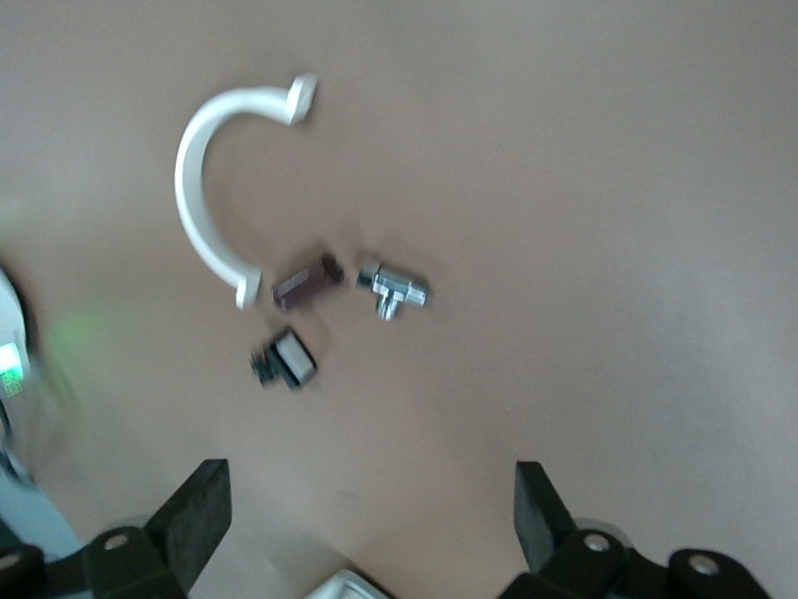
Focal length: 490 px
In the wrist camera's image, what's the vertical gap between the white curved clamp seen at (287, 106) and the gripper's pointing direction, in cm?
A correction of 19.1 cm up.
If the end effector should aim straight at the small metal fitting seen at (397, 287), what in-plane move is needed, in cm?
0.5 cm to the right and 5.6 cm up, roughly.
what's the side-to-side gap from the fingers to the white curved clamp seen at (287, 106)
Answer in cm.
Close to 7.6 cm to the left.
